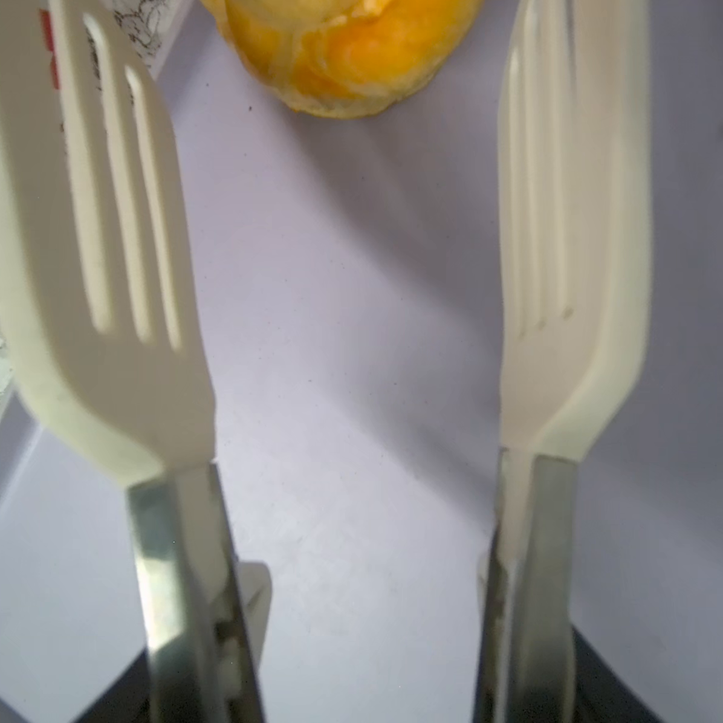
which direction should the robot hand go, and how much, to face the bun at (x=348, y=54) straight on
A) 0.7 centimeters left and 10.3 centimeters down
B) 0.7 centimeters left and 10.3 centimeters up
B)
Measured only along the gripper's pointing direction, how far away from the fingertips is the bun at (x=348, y=54)?
A) 1.1 centimeters
B) 2.3 centimeters
C) 4.9 centimeters
D) 10.1 centimeters
C)
